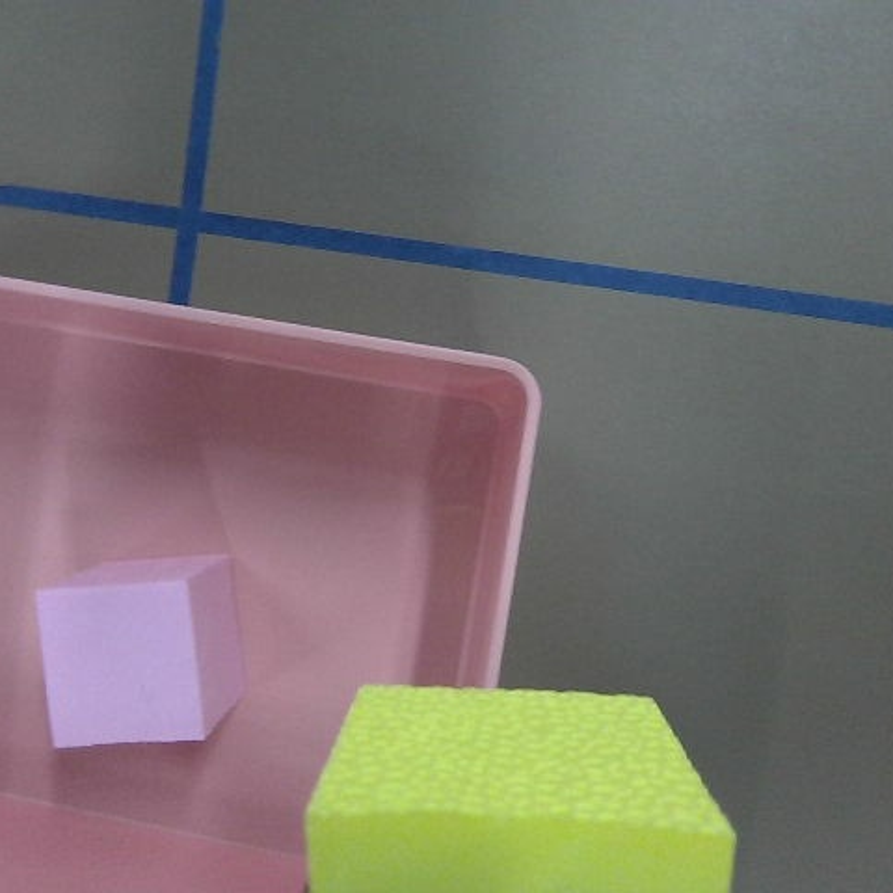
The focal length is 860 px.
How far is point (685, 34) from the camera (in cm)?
38.0
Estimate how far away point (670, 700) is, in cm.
38.3
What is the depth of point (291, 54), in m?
0.392
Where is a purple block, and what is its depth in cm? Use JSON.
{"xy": [142, 655], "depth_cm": 33.2}
